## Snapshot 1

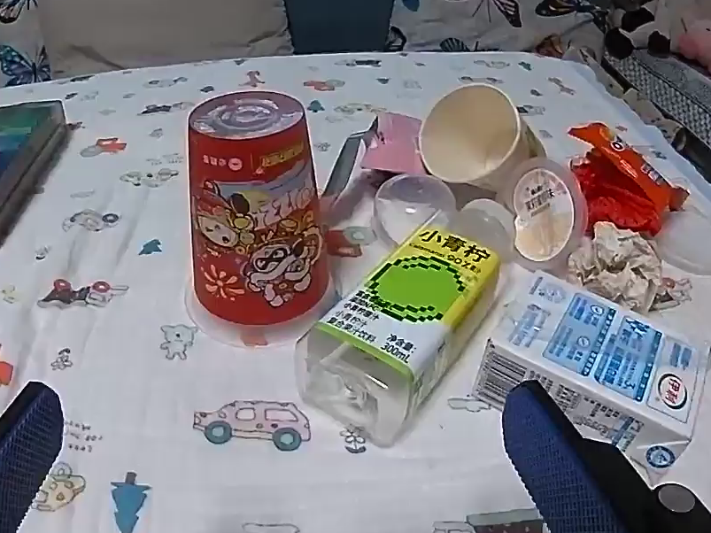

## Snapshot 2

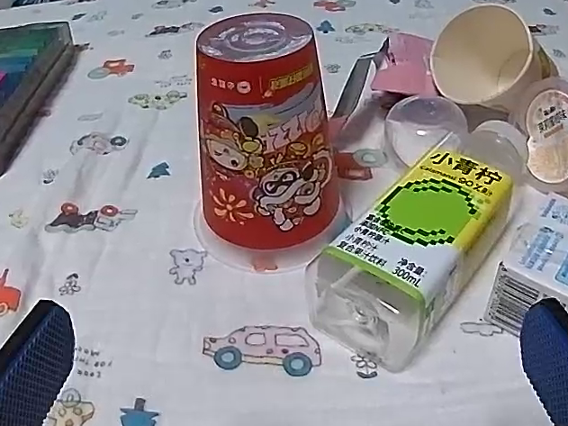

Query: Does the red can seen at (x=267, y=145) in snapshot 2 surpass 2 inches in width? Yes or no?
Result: yes
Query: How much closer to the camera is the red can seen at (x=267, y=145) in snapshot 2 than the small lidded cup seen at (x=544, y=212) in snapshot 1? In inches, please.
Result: 2.1
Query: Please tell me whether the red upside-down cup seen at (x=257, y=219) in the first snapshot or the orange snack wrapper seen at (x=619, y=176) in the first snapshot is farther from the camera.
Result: orange snack wrapper
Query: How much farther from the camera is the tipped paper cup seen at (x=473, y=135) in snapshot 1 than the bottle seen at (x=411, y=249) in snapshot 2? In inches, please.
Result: 4.2
